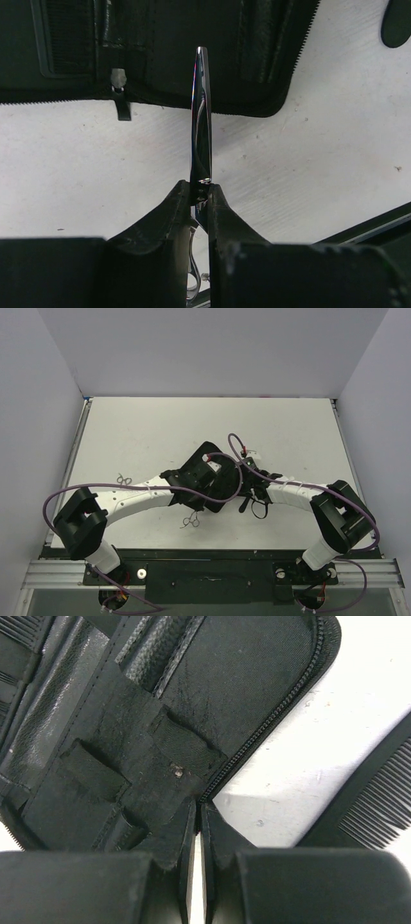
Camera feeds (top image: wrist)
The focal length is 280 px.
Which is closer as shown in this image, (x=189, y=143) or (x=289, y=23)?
(x=289, y=23)

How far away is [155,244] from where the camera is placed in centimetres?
7.0

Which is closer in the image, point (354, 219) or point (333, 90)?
point (333, 90)

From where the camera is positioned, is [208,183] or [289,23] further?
[289,23]

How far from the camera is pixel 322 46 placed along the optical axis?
17.9 cm

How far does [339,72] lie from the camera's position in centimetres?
18.6

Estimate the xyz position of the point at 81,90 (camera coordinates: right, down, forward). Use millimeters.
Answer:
(-76, -39, 172)

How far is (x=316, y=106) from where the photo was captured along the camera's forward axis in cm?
19.4

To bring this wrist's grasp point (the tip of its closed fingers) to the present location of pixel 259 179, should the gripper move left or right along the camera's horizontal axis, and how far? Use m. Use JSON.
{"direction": "right", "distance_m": 0.045}

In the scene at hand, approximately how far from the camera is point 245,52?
17.5cm

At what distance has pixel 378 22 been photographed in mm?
174

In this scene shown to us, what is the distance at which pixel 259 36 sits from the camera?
6.71 inches

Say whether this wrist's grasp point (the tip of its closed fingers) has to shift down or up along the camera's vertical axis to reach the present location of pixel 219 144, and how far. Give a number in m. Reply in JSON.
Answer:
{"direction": "up", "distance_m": 0.026}

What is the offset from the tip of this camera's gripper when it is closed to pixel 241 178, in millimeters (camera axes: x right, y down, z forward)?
(31, 0, 66)

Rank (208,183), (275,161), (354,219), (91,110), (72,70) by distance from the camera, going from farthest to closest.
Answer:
1. (354,219)
2. (275,161)
3. (91,110)
4. (72,70)
5. (208,183)

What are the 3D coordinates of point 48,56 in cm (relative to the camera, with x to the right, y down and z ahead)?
(-9.0, -5.6, 16.0)

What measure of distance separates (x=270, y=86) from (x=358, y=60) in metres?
0.06

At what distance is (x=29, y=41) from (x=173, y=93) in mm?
85

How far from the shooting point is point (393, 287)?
30 mm

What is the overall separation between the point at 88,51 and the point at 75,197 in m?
0.11

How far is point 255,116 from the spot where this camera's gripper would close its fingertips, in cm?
7.5

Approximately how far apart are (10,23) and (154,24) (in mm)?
78

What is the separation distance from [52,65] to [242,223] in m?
0.14

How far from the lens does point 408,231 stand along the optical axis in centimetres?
24.5

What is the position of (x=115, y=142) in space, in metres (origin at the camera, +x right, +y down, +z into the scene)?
(-0.064, -0.008, 0.200)

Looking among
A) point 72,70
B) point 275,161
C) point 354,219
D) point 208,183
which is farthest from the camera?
point 354,219

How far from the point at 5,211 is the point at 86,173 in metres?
0.08
